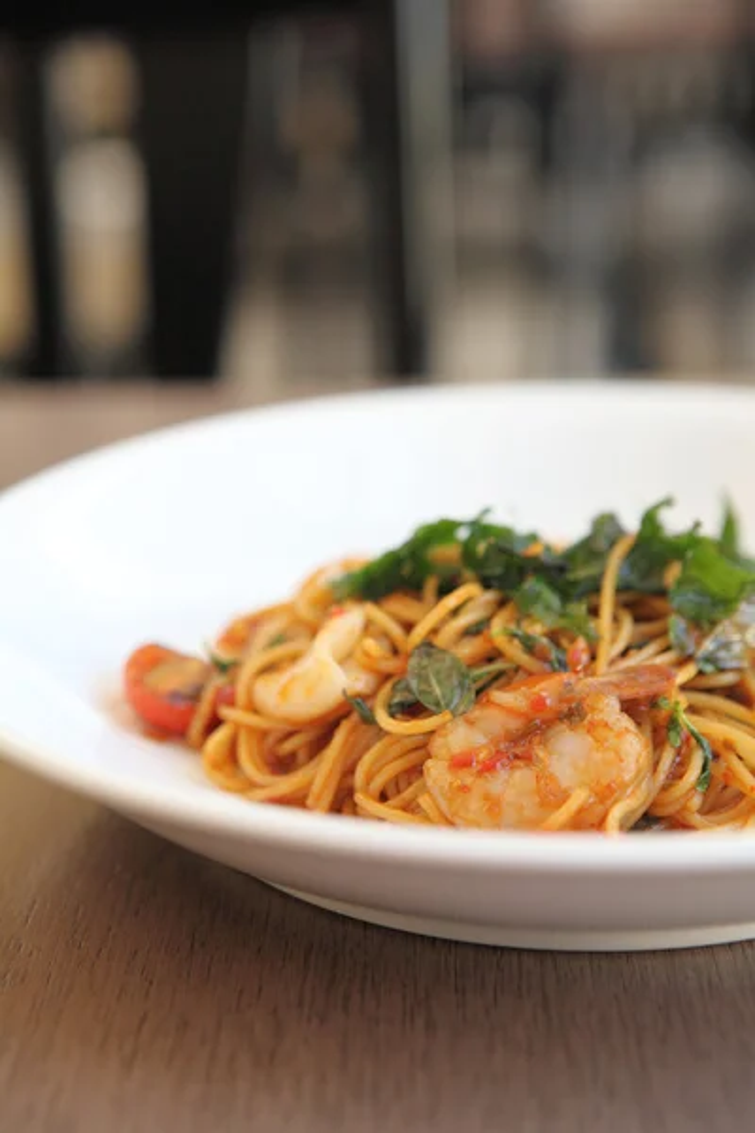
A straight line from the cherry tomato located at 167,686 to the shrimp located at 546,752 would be 4.6 in long.
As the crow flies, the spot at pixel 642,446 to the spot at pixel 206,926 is 11.8 in.
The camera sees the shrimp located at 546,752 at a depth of 19.6 in.
